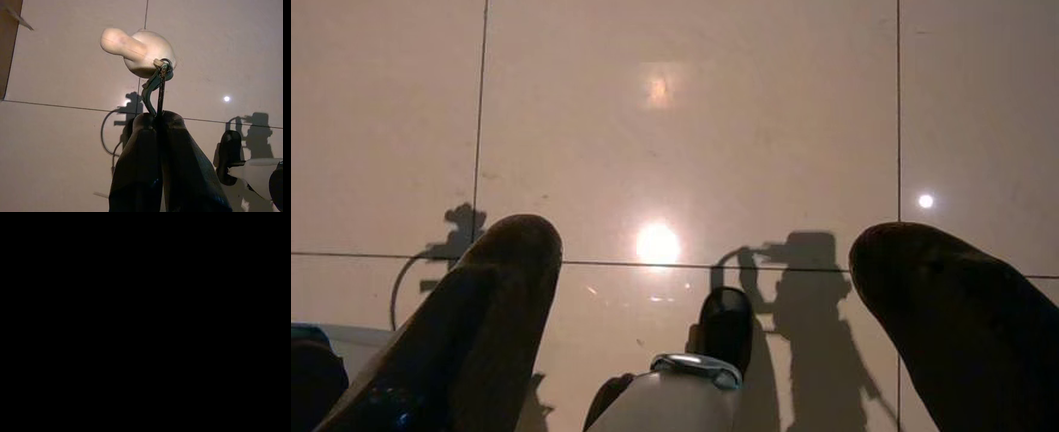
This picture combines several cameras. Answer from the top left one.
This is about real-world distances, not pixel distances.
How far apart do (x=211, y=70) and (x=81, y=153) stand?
0.54 metres

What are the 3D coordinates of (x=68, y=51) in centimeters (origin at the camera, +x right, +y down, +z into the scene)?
(-25.5, -18.4, 59.5)

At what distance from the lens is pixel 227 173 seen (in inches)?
23.72

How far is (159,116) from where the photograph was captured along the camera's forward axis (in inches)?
3.72

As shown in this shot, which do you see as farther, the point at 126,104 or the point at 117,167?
the point at 126,104

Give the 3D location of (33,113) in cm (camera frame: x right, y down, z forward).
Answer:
(-36.1, 2.3, 57.8)

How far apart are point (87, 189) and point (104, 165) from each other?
9.9 cm

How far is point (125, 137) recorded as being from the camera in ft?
2.02

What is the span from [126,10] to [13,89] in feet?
1.52

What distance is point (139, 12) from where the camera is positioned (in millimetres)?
624

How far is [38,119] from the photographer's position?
58.1 cm

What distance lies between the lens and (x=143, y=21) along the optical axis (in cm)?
62.6

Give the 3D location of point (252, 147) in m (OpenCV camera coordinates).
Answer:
(0.397, 0.152, 0.649)

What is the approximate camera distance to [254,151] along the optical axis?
0.65 meters

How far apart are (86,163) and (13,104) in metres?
0.30

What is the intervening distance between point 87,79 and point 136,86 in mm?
169

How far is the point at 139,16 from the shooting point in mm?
624

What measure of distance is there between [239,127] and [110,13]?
0.61m

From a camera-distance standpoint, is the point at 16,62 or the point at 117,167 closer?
the point at 117,167

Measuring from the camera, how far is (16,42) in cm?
58.7
